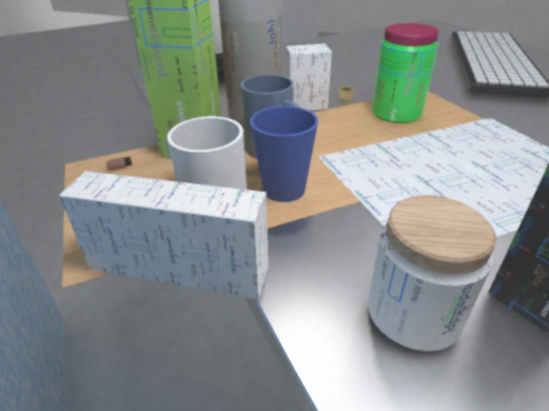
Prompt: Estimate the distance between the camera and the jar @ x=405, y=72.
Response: 55.3 centimeters

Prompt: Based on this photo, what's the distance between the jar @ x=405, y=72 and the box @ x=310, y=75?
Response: 14.2 centimeters

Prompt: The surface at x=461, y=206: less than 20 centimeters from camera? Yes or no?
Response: no

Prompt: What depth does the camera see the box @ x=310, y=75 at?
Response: 61.2 centimeters

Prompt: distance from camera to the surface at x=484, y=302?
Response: 34.3 centimeters

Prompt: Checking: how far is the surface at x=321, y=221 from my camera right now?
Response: 42.7 centimeters

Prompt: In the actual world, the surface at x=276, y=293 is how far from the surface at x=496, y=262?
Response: 21.1 centimeters

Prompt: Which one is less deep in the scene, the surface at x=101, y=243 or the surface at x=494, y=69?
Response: the surface at x=101, y=243

